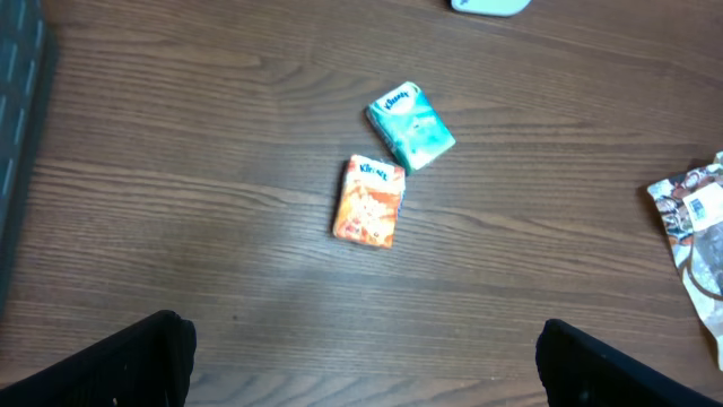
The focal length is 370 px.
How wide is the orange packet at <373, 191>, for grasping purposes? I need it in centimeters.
Roughly 5.2 centimetres.
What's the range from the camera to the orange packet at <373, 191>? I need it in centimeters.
31.9 centimetres.
